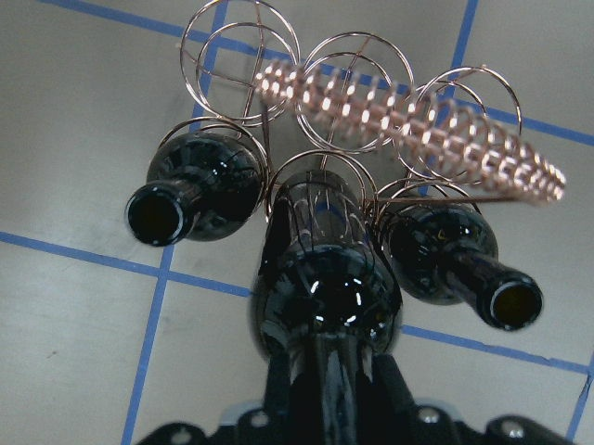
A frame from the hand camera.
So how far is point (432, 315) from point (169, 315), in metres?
It's about 0.273 m.
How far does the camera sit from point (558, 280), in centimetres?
About 44.9 cm from the camera.
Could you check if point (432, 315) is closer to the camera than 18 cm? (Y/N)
N
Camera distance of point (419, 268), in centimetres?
That's 27.6 cm.
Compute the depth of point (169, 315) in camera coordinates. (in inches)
Somewhere near 17.4 in.
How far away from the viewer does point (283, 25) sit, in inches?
16.1 in, roughly.
